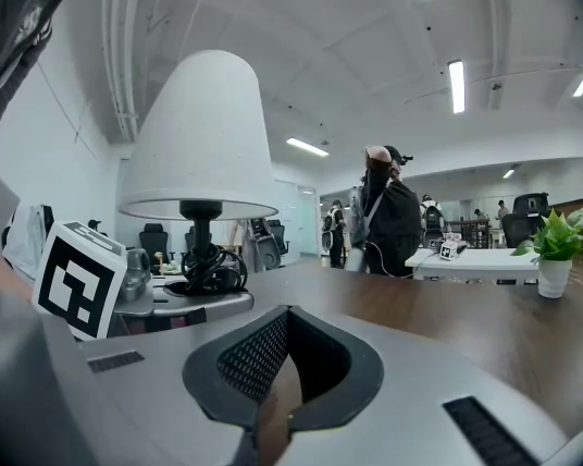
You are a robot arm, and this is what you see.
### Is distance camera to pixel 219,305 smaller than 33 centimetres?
yes

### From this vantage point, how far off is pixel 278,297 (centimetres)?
about 49.8 centimetres

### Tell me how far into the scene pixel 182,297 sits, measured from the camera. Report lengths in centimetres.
about 13.4 centimetres

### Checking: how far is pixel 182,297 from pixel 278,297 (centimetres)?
about 39.6 centimetres

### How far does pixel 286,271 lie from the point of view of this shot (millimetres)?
about 827 millimetres

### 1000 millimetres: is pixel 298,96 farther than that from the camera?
yes

